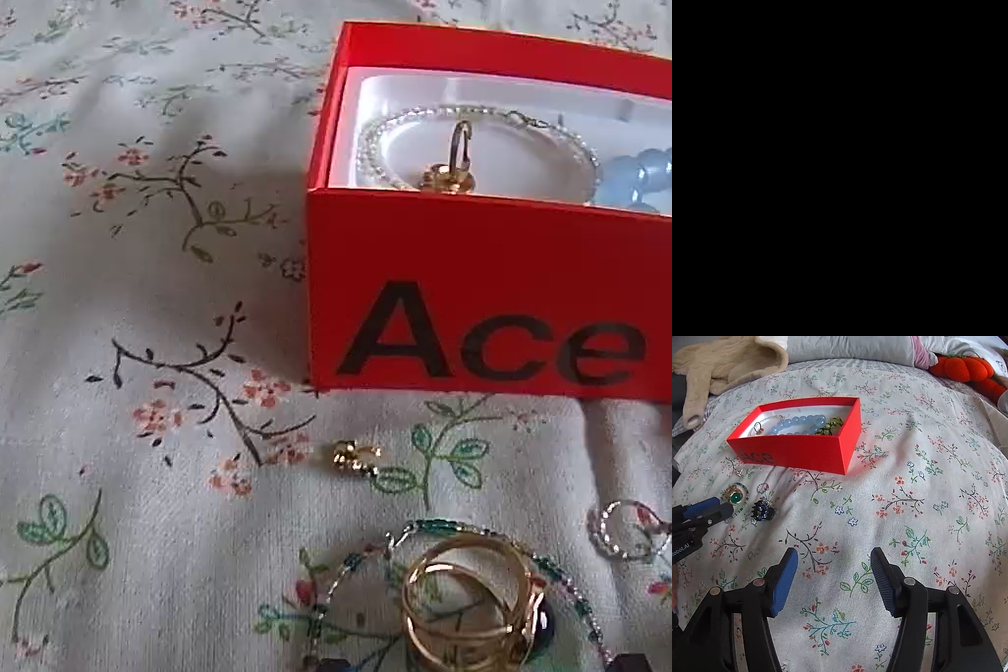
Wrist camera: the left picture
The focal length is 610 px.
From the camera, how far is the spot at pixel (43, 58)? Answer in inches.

13.1 in

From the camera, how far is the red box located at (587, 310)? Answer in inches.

6.0 in

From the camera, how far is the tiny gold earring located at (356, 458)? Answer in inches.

6.2 in

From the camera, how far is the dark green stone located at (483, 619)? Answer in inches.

5.1 in

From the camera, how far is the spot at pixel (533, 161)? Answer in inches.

7.5 in

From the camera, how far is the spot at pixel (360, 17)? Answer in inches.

14.9 in

